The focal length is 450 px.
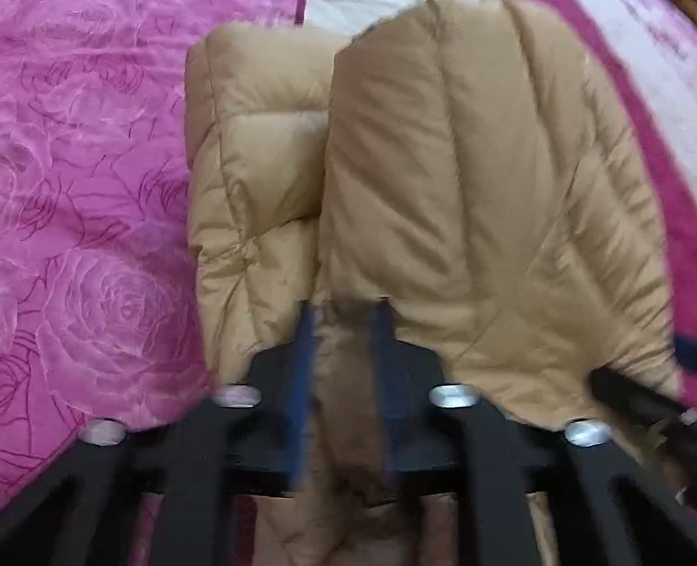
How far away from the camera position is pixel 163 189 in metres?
0.241

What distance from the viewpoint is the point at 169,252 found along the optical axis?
22.3 centimetres

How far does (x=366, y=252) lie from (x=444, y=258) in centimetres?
2.4

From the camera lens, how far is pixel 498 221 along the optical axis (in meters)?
0.137

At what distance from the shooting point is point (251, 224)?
0.509 feet

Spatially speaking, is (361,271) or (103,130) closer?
(361,271)

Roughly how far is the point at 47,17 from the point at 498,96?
0.389m

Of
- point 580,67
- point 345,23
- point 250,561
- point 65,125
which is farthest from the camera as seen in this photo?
point 345,23

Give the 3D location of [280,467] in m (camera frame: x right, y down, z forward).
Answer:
(-0.011, 0.032, 0.069)

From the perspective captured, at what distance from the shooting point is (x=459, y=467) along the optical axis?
0.067 meters

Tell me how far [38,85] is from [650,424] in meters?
0.412

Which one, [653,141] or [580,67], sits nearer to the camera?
[580,67]

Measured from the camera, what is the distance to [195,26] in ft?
1.024

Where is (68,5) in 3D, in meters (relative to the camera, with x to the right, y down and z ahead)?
(-0.261, -0.240, 0.284)

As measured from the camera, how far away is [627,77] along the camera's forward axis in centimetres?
48.2

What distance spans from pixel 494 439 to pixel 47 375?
19.9cm

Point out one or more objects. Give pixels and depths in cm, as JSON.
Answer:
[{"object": "tan quilted puffer jacket", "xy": [466, 177], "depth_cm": 13.1}]

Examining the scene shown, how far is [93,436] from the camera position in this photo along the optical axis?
0.223ft
